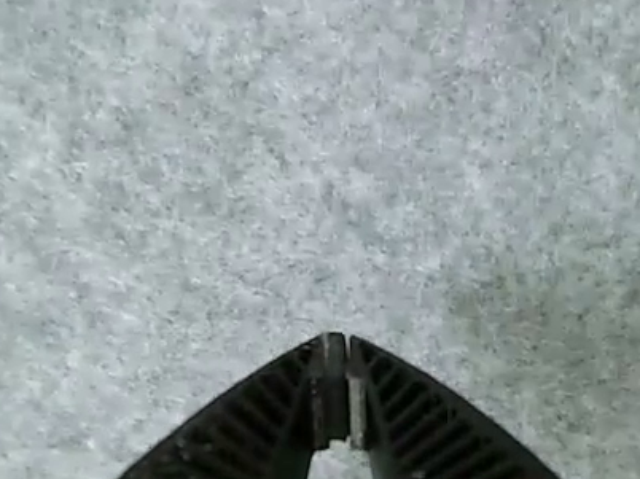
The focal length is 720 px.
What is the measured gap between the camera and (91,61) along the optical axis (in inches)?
6.47

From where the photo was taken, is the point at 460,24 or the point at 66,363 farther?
the point at 66,363

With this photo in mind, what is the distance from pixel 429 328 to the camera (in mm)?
155

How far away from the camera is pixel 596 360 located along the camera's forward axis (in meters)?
0.15

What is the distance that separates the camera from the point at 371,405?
0.11 m

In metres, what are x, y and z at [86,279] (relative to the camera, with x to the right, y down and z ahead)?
(-0.054, 0.009, 0.173)

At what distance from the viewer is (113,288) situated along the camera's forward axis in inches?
6.77

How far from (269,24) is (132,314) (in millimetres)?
73

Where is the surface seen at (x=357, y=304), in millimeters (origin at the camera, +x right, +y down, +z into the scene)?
(8, 14, 158)

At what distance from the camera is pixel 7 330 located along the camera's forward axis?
0.594ft

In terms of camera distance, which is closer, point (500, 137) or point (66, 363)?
point (500, 137)

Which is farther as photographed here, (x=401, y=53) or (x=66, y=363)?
(x=66, y=363)

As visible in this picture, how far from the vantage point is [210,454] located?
0.10 meters

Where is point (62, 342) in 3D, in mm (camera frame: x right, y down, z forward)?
(-61, 25, 178)

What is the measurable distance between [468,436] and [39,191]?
0.12 m

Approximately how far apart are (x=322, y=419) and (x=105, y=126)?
0.286 feet

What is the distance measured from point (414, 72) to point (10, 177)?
3.80 inches

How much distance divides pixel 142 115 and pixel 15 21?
3.6 centimetres

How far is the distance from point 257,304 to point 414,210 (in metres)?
0.04

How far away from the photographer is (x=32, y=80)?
169 mm

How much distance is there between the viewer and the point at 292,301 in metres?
0.16
